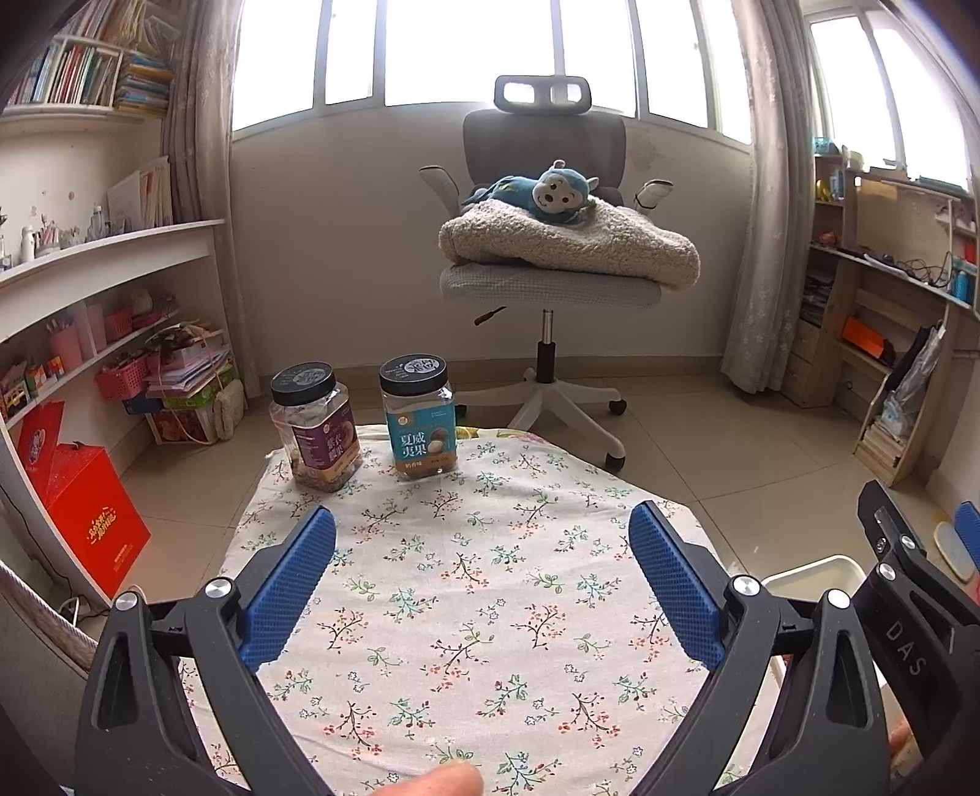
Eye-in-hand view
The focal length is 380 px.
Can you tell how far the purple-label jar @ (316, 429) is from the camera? Maybe 46.0 cm.
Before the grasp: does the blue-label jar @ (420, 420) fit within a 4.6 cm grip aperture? No.
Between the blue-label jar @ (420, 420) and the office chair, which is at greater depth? The more distant is the office chair.
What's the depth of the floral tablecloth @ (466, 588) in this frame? I'd estimate 37.3 cm.
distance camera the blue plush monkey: Roughly 69.4 cm from the viewpoint.
